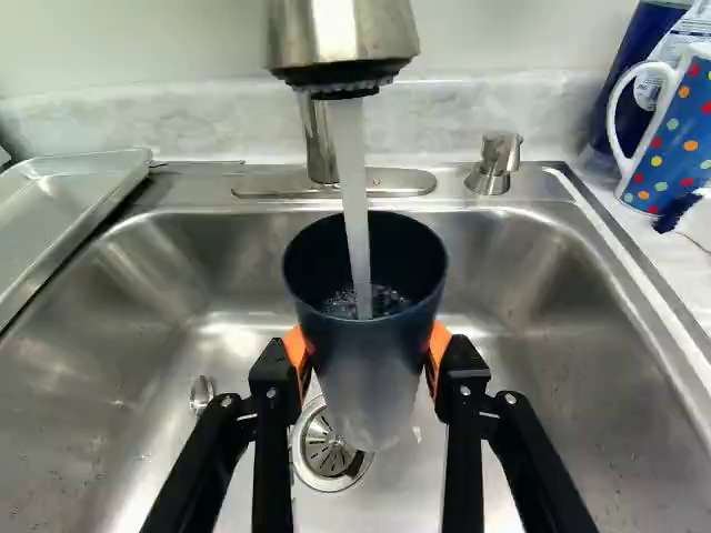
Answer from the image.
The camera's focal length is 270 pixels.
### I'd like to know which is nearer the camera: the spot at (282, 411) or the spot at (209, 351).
spot at (282, 411)

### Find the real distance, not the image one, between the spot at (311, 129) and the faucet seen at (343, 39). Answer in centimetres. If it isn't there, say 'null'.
21.8

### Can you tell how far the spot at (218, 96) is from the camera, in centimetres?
34.1

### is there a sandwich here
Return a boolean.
False

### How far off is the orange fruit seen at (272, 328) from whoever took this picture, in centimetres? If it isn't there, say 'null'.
null

